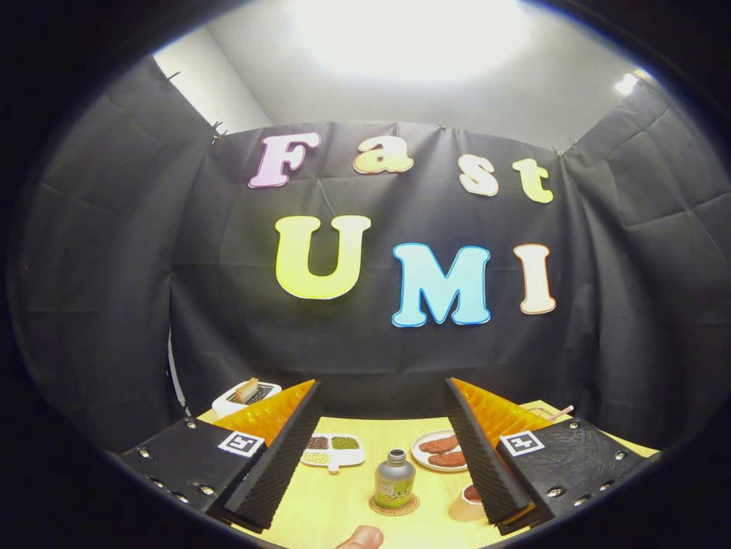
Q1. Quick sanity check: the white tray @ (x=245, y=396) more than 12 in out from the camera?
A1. yes

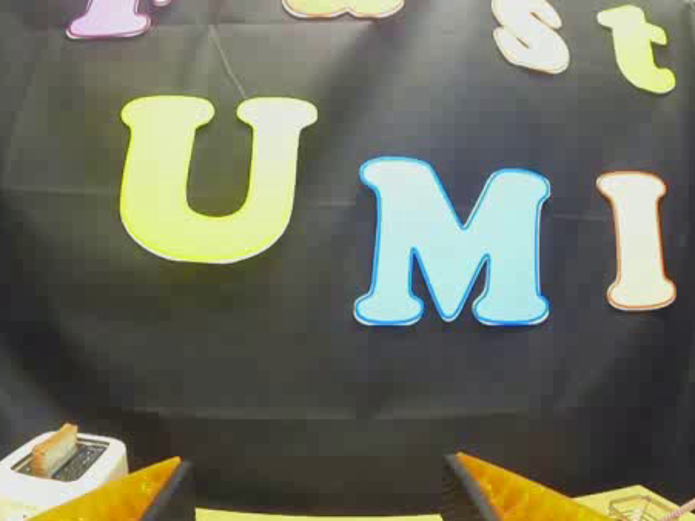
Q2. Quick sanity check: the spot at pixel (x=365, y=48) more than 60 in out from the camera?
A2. no

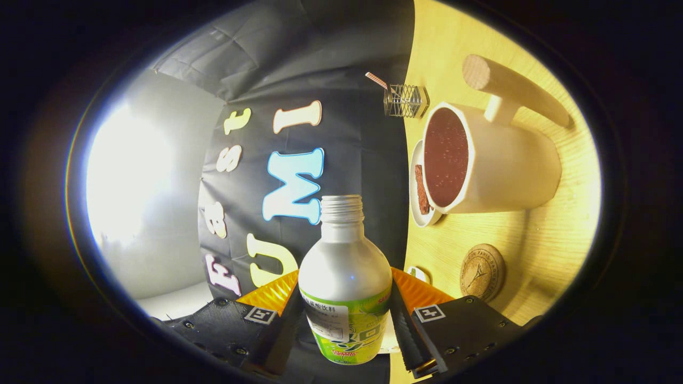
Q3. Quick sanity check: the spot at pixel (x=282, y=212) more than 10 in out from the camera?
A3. yes

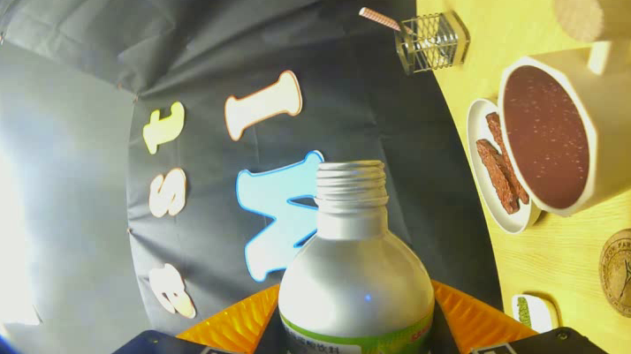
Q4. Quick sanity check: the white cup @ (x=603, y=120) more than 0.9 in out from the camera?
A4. yes

